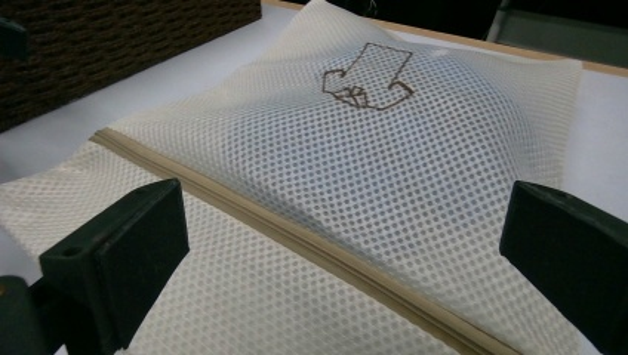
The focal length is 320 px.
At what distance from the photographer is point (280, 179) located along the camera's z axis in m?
0.195

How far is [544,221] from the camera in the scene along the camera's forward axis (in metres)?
0.078

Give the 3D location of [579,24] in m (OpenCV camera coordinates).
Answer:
(1.043, -0.600, 1.253)

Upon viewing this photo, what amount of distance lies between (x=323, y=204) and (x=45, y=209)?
189 mm

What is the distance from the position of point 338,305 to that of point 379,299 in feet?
0.067

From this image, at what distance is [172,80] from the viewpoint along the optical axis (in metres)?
0.352

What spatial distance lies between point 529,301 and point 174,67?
0.395 m

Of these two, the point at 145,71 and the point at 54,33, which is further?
the point at 145,71

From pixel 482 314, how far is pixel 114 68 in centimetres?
39.1

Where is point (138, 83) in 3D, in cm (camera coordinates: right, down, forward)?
(-19.0, -10.2, 34.7)

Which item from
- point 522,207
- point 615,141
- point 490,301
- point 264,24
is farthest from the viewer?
point 264,24

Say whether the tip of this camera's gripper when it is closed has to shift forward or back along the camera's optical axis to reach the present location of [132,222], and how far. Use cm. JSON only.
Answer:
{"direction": "back", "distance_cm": 4.5}

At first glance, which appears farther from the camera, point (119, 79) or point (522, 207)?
point (119, 79)

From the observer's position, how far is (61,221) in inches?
8.15

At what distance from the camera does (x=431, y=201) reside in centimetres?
18.3

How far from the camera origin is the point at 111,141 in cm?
24.1

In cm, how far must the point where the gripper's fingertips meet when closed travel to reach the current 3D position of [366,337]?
7.6

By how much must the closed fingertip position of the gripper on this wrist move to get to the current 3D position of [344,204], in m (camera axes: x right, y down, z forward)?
(0.009, 0.009, 0.072)

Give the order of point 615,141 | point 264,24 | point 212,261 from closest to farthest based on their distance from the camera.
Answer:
point 212,261, point 615,141, point 264,24

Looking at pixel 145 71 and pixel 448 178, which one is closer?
pixel 448 178

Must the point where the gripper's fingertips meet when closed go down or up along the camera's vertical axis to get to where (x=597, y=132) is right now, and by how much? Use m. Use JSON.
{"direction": "up", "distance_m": 0.046}

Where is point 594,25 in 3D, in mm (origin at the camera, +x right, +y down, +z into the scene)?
(1081, -583, 1232)

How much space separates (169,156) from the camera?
0.737ft

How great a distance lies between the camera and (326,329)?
0.144 meters

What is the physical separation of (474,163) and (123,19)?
1.180 feet

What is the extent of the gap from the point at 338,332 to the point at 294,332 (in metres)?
0.020

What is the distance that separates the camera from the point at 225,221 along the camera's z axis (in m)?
0.194
